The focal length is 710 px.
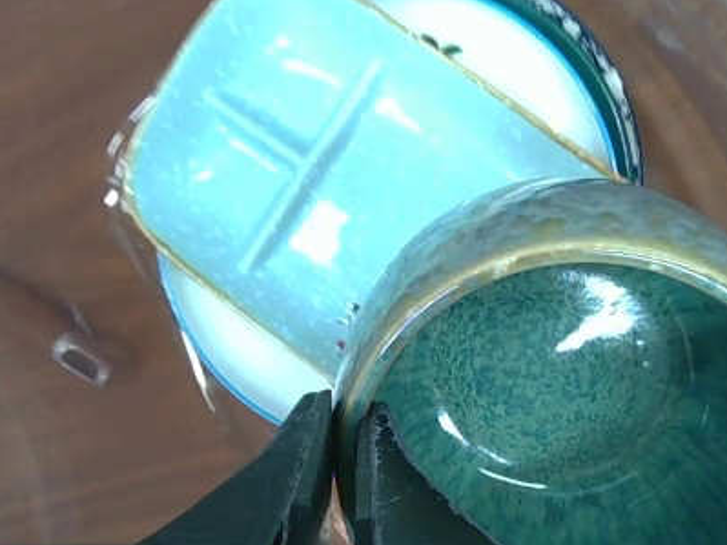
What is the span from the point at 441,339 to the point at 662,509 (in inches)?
2.60

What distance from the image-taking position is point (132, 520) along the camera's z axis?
0.415 meters

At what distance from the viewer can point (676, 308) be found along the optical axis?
16.3cm

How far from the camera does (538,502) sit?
18.0 cm

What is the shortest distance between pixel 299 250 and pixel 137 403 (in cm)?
16.3

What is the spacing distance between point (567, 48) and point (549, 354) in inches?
7.03

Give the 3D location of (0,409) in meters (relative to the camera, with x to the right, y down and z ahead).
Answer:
(-0.216, 0.082, 0.425)

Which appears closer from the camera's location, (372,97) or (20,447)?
(372,97)

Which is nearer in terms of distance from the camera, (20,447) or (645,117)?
(645,117)

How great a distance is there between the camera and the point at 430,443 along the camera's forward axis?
183 millimetres

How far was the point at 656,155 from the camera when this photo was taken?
1.096 feet

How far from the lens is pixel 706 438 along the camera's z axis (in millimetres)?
161

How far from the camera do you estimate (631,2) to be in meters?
0.332

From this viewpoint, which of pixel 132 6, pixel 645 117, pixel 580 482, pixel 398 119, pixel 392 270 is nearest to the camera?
pixel 392 270

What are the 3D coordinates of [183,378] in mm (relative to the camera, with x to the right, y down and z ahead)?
(-101, 60, 401)

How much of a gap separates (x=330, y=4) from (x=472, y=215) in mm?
178

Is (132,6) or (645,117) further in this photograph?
(132,6)

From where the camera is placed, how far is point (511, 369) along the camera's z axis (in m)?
0.179

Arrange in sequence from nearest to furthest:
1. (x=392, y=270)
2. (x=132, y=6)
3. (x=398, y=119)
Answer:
(x=392, y=270)
(x=398, y=119)
(x=132, y=6)

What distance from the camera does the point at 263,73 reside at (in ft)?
1.031

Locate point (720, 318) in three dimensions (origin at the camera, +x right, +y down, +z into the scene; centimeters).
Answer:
(7.7, 1.0, 15.0)

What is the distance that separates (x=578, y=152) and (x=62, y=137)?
289 millimetres

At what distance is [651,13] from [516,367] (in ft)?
0.759
